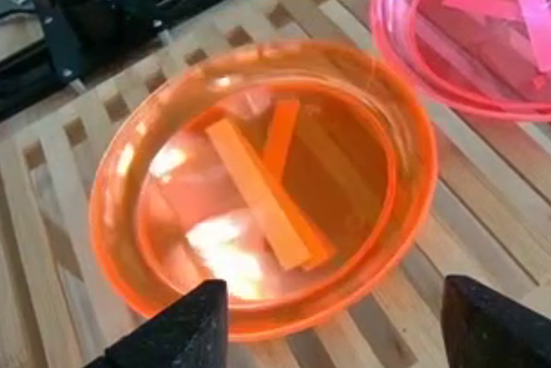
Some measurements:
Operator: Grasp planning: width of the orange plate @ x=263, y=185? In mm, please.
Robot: 156 millimeters
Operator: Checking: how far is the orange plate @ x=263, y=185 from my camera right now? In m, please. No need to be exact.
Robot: 0.27 meters
